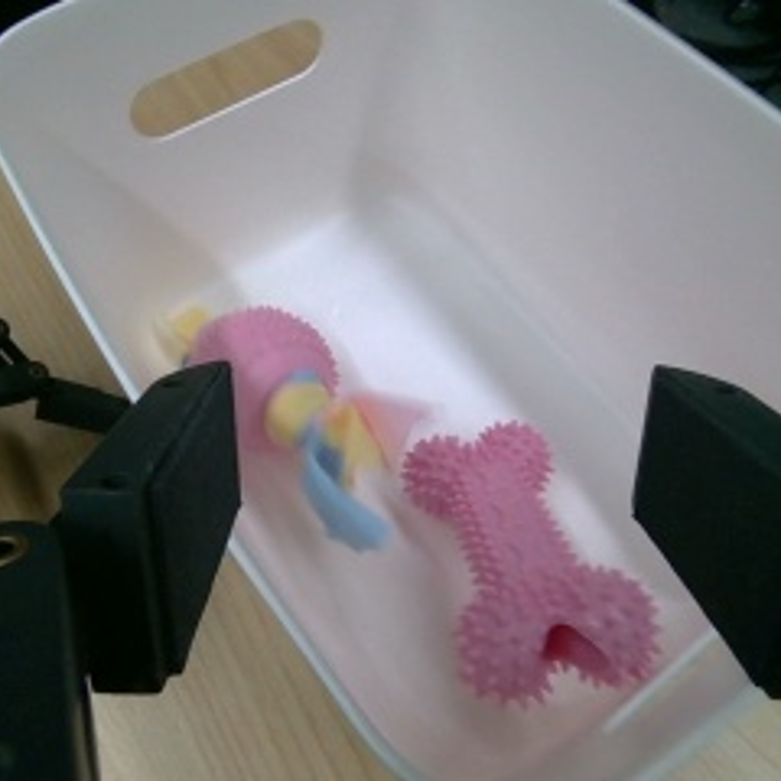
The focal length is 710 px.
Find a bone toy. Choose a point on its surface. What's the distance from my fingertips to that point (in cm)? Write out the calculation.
Where the fingertips would meet: at (434, 444), depth ≈ 11.2 cm
Bone toy: at (561, 613), depth ≈ 21.0 cm
Forward = object depth - fingertip depth = 21.0 - 11.2 = 9.8 cm
Right of the fingertips ≈ 4.6 cm
Down from the fingertips ≈ 5.8 cm
Total distance = √(forward² + right² + down²) = √(9.8² + 4.6² + 5.8²) = 12.3 cm
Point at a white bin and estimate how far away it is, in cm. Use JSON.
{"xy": [512, 193], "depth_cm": 30.3}
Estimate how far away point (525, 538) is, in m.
0.23
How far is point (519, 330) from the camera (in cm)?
32.7
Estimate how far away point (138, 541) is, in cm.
7.0
